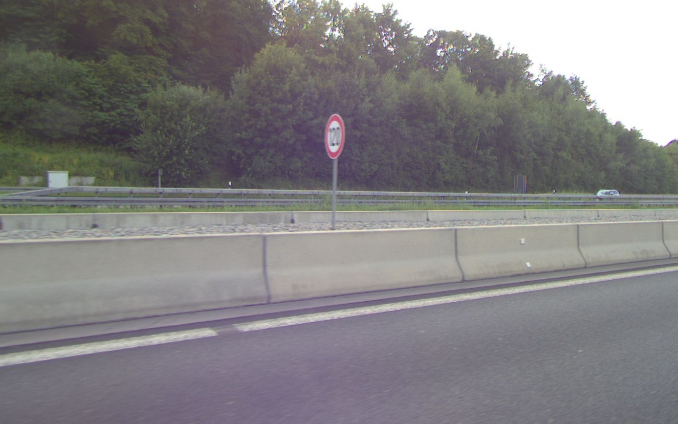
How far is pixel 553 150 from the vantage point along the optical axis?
2625 inches

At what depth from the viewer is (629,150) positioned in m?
77.5

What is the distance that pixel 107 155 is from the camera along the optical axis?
36066mm

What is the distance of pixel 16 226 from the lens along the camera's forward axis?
6.69 m

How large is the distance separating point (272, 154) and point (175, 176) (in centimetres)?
914

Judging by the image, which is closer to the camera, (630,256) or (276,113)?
(630,256)

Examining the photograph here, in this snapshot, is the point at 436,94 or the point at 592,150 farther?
the point at 592,150

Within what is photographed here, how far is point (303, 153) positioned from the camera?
43551 mm

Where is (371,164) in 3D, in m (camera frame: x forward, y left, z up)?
(47.43, -3.17, 4.54)

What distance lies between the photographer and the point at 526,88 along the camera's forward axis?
70.1 m

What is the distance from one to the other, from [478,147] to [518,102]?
8007 millimetres

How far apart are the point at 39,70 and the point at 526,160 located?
180 feet

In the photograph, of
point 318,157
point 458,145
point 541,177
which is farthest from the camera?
point 541,177

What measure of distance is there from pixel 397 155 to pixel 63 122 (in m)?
31.2

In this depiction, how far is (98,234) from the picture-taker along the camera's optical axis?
640cm

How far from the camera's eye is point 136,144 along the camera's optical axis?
3619cm

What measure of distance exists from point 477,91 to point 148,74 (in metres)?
40.8

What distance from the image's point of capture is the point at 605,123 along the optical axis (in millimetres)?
78032

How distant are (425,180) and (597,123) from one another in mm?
39810

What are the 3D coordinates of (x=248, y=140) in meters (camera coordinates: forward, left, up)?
(41.50, 7.93, 6.00)

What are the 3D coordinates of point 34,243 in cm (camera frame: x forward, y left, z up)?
(495, 319, -31)

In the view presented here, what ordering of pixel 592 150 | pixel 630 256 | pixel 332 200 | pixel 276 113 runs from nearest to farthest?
pixel 630 256
pixel 332 200
pixel 276 113
pixel 592 150

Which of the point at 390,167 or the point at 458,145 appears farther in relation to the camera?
the point at 458,145
